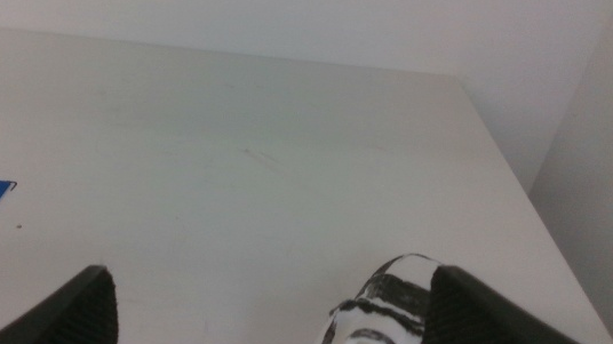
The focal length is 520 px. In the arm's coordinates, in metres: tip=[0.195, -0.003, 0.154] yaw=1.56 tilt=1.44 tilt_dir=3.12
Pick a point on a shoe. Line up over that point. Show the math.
Shoe: at (374, 321)
Where the gripper would land: below the image
Error right in the image ~ 0.047 m
Error up in the image ~ 0.063 m
Image right, in the arm's axes = (cos(yaw), sin(yaw)) = (cos(1.56), sin(1.56)) = (0.011, 1.000)
Image up, in the arm's axes = (-sin(yaw), cos(yaw)) = (-1.000, 0.011)
Move = error right * image right + error up * image up = 0.047 * (0.011, 1.000) + 0.063 * (-1.000, 0.011) = (-0.062, 0.048) m
New position = tip + move = (0.195, -0.003) + (-0.062, 0.048) = (0.133, 0.045) m
Distance to move = sqrt((-0.062)**2 + 0.048**2) = 0.078 m
Lined up before moving (within 0.02 m)? 0.078 >= 0.02, so no
